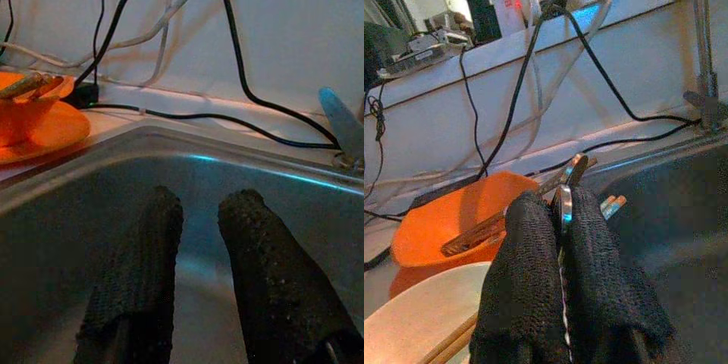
The actual distance between the surface at (452, 112) and the thin metal utensil at pixel (562, 206) is close to 0.47m.
In camera coordinates, the thin metal utensil at pixel (562, 206) has a depth of 0.08m.
Depth comparison of the surface at (432, 336) and the surface at (667, 15): the farther is the surface at (667, 15).
